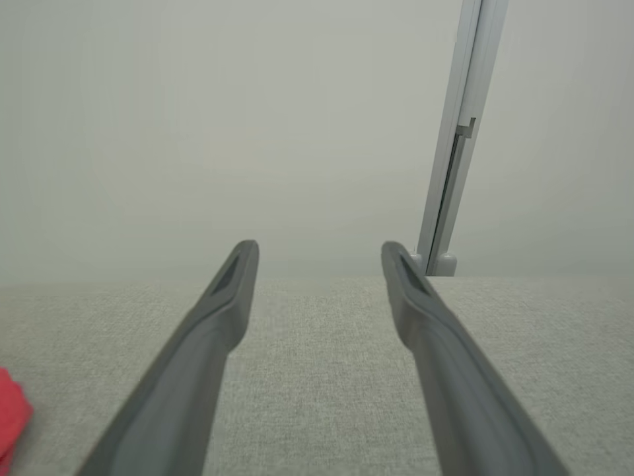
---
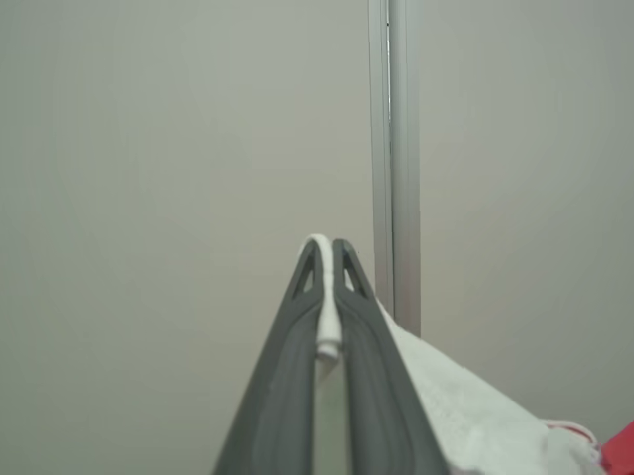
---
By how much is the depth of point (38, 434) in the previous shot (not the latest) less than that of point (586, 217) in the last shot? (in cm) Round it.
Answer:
32
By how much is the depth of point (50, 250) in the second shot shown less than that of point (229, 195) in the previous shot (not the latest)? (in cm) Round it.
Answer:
24
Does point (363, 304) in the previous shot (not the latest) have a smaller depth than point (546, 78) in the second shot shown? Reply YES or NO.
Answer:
YES
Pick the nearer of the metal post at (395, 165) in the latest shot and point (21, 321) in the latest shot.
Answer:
point (21, 321) in the latest shot
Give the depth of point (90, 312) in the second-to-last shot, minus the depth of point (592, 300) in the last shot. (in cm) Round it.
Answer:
-22
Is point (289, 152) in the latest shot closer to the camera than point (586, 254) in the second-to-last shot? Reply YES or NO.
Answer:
YES
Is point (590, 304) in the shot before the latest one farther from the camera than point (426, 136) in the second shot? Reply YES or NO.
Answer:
NO
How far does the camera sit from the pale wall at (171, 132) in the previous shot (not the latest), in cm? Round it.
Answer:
52
